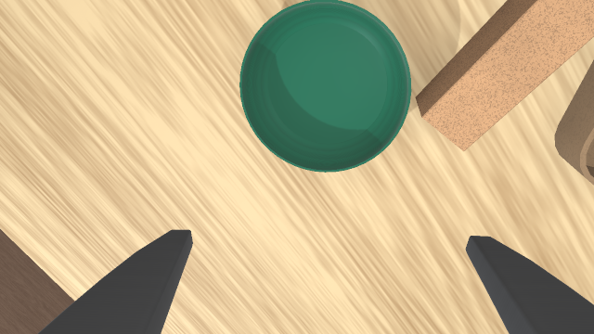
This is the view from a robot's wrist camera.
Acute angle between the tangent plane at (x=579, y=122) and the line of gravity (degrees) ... 0
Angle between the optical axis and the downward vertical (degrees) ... 28
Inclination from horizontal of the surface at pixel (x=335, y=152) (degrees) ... 45
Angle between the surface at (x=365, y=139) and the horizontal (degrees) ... 42
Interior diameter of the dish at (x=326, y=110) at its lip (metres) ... 0.135
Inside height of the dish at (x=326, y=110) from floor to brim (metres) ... 0.025
